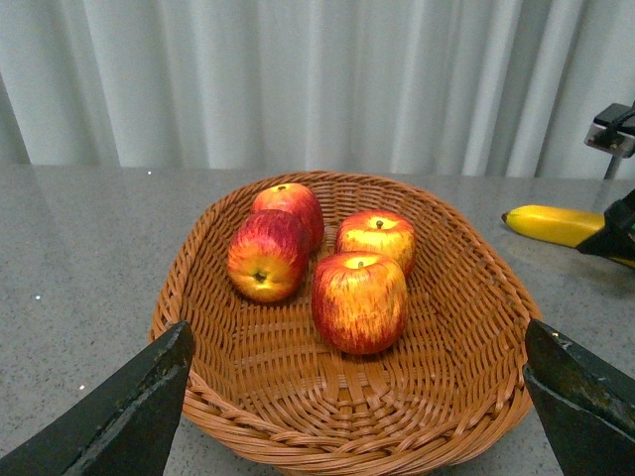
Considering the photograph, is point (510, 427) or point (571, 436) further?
point (510, 427)

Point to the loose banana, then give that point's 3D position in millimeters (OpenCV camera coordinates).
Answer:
[556, 224], at (269, -22, 442)

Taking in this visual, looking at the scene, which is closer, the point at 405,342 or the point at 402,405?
the point at 402,405

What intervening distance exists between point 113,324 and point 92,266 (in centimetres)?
10.6

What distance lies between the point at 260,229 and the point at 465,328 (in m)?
0.169

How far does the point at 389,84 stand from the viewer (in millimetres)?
610

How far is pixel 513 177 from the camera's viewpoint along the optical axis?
649 millimetres

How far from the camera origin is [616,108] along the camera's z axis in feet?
1.079

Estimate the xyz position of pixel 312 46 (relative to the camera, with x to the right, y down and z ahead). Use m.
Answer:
(-0.007, -0.282, 0.561)

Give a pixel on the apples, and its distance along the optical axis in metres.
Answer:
(359, 302), 0.254 metres

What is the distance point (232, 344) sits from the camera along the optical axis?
0.288m

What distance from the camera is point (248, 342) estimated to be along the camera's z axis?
29.2cm

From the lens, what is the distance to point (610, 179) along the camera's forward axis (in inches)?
25.35

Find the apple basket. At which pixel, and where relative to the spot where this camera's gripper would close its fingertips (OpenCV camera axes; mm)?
(466, 297), offset (104, 19, 196)

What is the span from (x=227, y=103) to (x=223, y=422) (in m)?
0.545

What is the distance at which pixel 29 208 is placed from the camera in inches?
20.30

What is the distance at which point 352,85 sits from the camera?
2.035 feet

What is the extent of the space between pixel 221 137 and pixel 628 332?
572 mm

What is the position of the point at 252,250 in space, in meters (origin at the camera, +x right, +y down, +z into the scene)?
(-0.049, 0.005, 0.300)

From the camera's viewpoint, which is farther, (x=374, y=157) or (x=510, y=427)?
(x=374, y=157)
